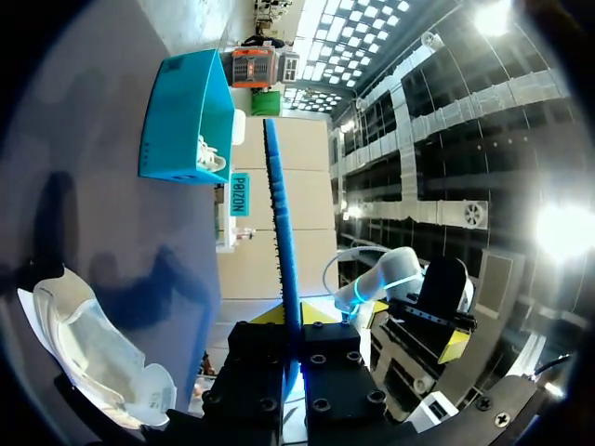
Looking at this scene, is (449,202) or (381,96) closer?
(449,202)

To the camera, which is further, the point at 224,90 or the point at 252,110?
the point at 252,110

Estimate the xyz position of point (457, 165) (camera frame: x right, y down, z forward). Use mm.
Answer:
(4174, -1596, 3584)

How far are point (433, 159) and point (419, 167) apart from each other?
532mm

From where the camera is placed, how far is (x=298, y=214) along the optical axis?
240.0 cm

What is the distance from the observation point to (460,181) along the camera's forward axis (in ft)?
11.676

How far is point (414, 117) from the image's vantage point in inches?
174.32

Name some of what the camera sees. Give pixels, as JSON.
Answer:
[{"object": "insole", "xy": [282, 241]}]

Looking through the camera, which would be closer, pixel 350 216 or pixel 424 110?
pixel 424 110

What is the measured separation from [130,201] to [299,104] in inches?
347.29

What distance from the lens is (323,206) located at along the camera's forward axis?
2.460 meters

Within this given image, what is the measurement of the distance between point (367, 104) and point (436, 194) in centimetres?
456.0

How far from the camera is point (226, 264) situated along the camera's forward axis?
2150mm

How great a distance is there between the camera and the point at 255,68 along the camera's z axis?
2.508m

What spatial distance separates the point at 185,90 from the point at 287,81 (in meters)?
3.482

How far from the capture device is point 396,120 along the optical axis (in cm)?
509.2

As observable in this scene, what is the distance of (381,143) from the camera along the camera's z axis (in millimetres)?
5955

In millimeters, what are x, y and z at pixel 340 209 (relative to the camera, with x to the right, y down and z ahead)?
(1882, -764, 8048)
